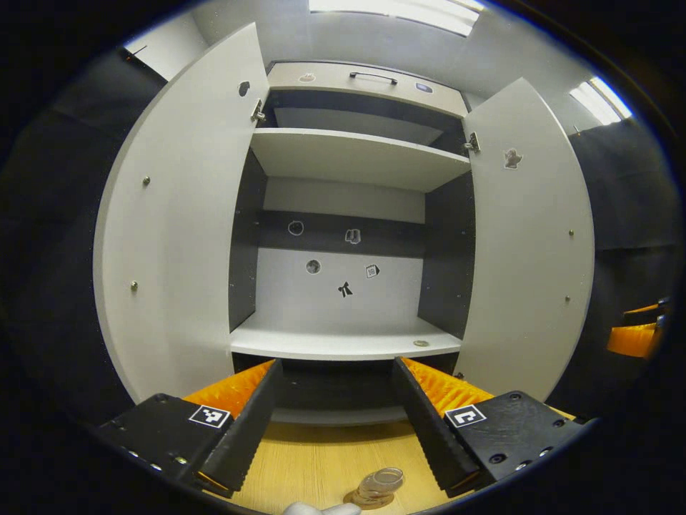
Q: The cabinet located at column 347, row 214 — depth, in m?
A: Approximately 0.623 meters
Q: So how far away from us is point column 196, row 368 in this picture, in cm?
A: Approximately 22.3 centimeters
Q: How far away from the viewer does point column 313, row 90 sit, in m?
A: Approximately 0.376 meters
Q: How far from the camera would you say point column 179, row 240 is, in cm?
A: Approximately 20.1 centimeters
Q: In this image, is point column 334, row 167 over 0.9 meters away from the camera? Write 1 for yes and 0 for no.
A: 0
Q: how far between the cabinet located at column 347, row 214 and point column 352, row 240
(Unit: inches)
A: Approximately 3.2 inches
